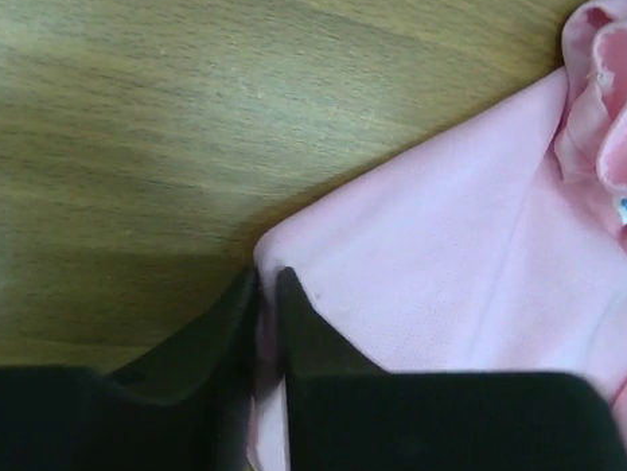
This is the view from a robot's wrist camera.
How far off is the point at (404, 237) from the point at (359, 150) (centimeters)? Close to 3.2 cm.
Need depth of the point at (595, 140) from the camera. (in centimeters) The depth is 18.1 cm.
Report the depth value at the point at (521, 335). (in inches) 8.1 in or so.
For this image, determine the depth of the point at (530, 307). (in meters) About 0.205 m.
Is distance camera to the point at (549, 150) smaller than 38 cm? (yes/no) yes
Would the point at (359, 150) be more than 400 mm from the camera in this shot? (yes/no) no
